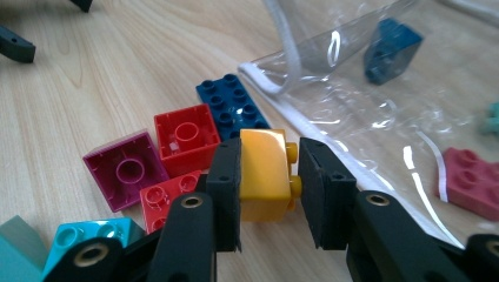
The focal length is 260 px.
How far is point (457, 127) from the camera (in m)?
0.171
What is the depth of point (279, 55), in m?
0.211
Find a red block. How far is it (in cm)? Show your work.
Pixel: (186, 129)
Endpoints: (159, 147), (217, 133)
Apparent size = sqrt((217 - 159)^2 + (147 - 133)^2) = 60 px
Actual size: about 3.1 cm
Depth = focal length * actual size / apparent size = 260 * 3.1 / 60 = 13.4 cm
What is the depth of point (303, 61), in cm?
20.4
